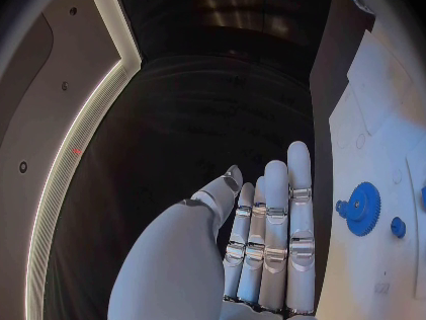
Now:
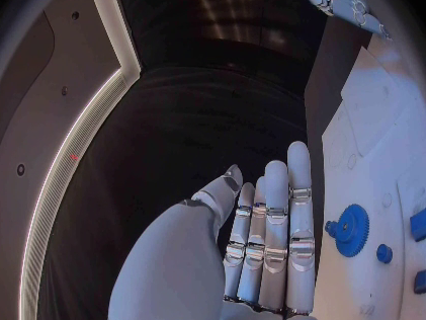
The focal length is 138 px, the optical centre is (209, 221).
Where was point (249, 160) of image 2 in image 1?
[254, 146]
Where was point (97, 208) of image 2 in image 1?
[101, 200]
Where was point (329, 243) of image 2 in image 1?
[340, 223]
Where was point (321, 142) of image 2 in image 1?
[328, 124]
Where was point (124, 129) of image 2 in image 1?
[126, 120]
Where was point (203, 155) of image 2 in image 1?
[208, 142]
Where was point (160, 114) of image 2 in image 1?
[162, 104]
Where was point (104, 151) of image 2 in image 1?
[107, 143]
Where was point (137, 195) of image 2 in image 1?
[141, 185]
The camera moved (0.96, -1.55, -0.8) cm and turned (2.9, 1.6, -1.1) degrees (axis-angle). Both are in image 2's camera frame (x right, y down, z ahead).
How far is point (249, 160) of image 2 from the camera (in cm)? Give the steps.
Same point in image 1: (254, 146)
Lens distortion: too large to triangulate
Depth ≈ 65.0 cm
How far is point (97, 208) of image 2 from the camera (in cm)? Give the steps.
Same point in image 1: (101, 200)
Lens distortion: too large to triangulate
Depth ≈ 69.2 cm
